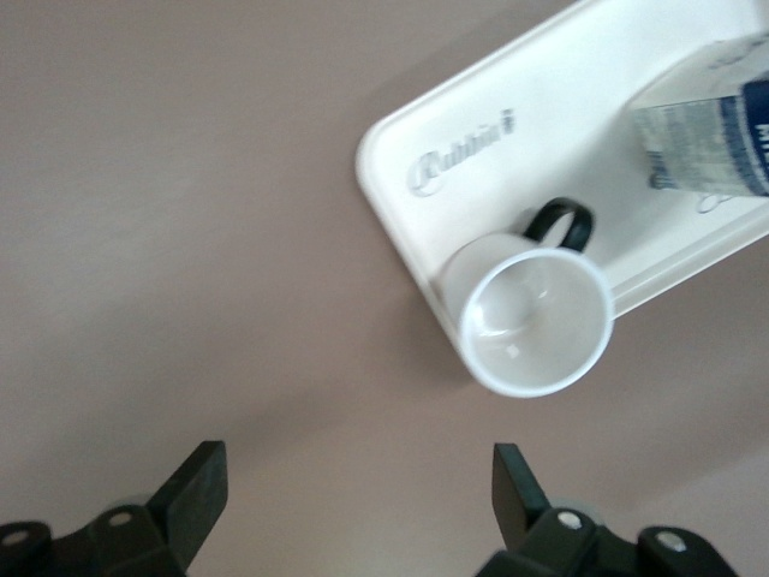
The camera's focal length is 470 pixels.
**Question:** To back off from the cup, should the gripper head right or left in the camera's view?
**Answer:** left

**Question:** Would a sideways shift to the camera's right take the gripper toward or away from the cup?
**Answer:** toward

